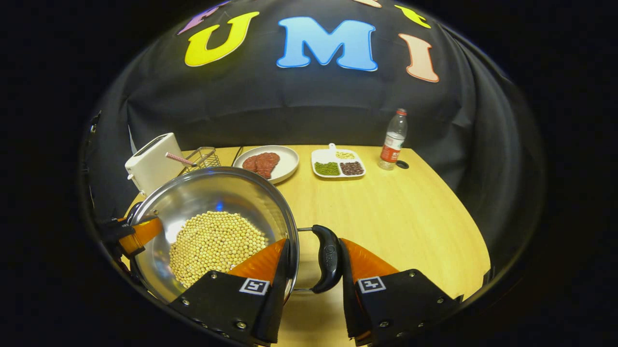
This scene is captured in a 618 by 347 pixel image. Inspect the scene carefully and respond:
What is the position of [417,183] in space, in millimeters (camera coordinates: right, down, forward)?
(337, 24, 406)

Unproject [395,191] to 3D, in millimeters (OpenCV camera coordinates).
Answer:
(234, 45, 383)

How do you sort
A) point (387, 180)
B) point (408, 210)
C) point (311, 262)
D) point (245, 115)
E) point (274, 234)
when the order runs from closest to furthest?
point (274, 234) → point (311, 262) → point (408, 210) → point (387, 180) → point (245, 115)

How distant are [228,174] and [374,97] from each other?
544 millimetres

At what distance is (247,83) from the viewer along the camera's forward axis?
42.9cm

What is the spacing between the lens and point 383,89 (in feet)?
1.426

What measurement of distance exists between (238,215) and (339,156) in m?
0.387

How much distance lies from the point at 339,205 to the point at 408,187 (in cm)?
23.1

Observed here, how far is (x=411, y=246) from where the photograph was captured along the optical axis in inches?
9.44

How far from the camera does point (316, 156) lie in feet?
1.652

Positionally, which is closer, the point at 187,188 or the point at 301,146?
the point at 187,188

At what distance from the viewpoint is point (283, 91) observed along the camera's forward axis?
0.459 m

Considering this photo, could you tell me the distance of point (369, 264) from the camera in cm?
8.4

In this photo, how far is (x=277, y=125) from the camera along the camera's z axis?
54.8 cm

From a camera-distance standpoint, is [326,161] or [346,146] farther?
[346,146]

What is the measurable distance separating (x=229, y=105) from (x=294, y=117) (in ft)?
0.886

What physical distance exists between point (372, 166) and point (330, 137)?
0.206 m

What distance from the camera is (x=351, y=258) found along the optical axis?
0.097 meters

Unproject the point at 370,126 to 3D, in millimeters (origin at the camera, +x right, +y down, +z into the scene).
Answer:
(231, -224, 542)

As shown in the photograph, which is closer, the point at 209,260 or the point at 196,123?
the point at 209,260

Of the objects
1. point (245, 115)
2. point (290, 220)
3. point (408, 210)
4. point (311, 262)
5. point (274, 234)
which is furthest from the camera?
point (245, 115)

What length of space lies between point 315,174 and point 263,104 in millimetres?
346

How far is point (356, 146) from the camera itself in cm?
60.1
